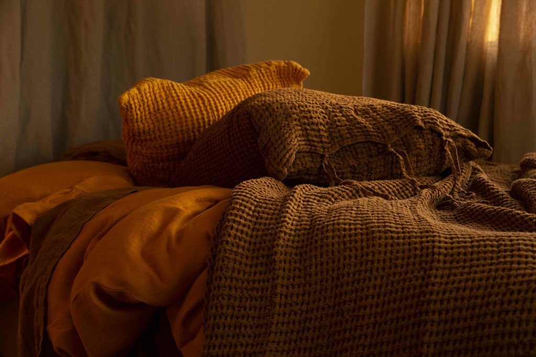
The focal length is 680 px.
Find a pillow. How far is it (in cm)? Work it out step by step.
Location: (326, 141)
Opposite edges: (193, 146), (485, 141)
Span in the image = sqrt((485 - 193)^2 + (146 - 141)^2) = 292 px
Physical span ≈ 60.7 cm
Distance = focal length * physical span / span in the image = 680 * 60.7 / 292 = 141.4 cm
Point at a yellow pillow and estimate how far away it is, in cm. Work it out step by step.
Location: (188, 113)
Opposite edges: (127, 147), (294, 62)
Span in the image = sqrt((294 - 127)^2 + (147 - 62)^2) = 187 px
Physical span ≈ 46.4 cm
Distance = focal length * physical span / span in the image = 680 * 46.4 / 187 = 168.7 cm
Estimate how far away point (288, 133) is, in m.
1.337
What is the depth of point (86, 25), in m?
2.221
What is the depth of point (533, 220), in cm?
118.7
